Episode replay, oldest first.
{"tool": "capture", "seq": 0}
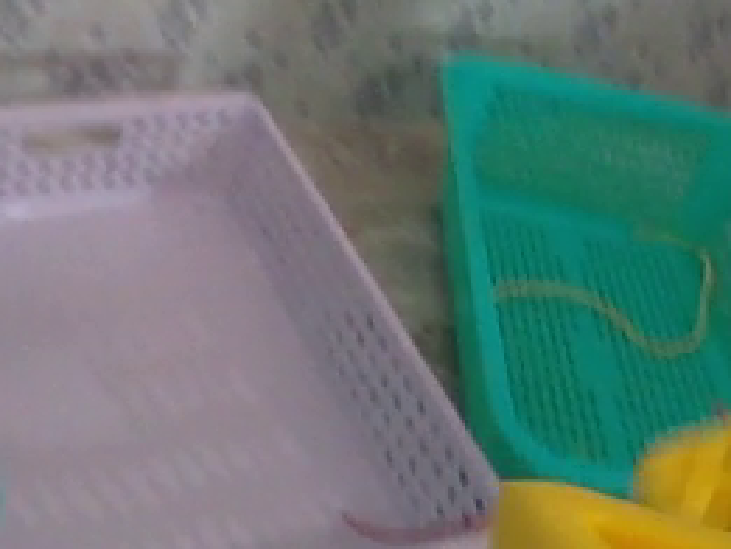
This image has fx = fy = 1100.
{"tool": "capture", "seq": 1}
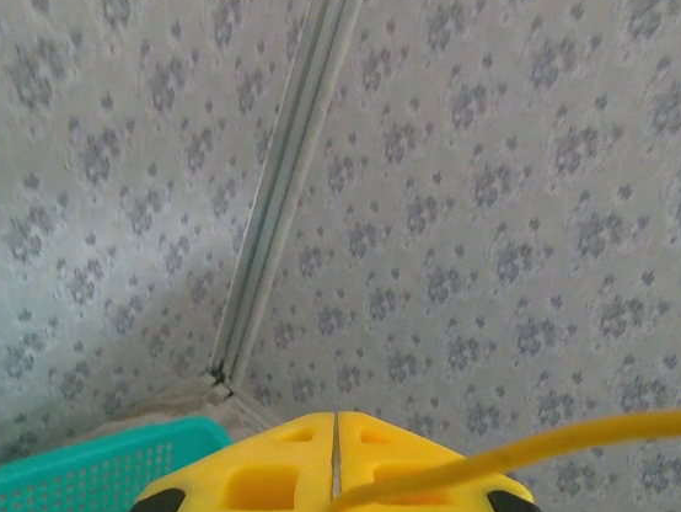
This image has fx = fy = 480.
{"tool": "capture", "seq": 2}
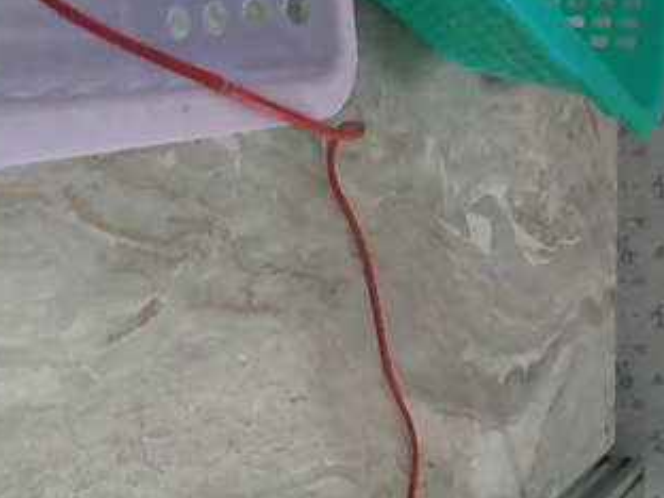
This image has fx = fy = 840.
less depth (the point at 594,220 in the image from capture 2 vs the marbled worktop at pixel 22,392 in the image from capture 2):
The marbled worktop at pixel 22,392 in the image from capture 2
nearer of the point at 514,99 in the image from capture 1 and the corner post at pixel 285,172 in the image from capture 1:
The point at 514,99 in the image from capture 1
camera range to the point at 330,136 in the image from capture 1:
601 mm
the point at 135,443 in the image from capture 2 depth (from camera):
290 mm
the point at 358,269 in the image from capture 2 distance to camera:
382 mm
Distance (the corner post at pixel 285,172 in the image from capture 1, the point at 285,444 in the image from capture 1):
564 mm
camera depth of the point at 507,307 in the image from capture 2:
503 mm
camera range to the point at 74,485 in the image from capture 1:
437 mm
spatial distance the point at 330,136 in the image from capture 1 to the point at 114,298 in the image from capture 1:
313 mm
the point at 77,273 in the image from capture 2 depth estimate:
271 mm
